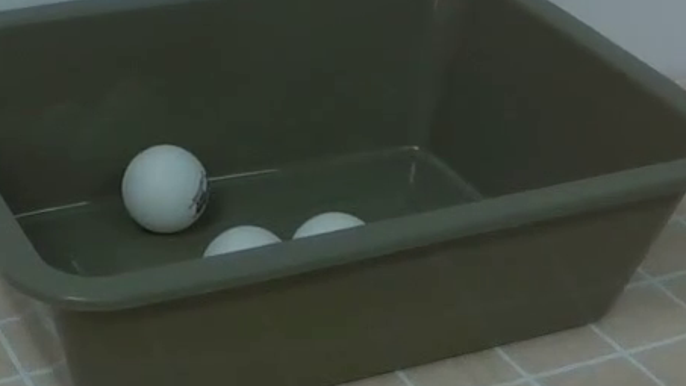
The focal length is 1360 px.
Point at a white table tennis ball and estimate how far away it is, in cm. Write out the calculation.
Pixel: (161, 188)
Opposite edges: (164, 146), (164, 232)
Span in the image = 232 - 146 = 86 px
Actual span ≈ 3.9 cm
Depth = focal length × actual span / span in the image = 1360 × 3.9 / 86 = 61.7 cm
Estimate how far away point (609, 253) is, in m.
0.55
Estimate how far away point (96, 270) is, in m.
0.61
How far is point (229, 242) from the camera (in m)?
0.57
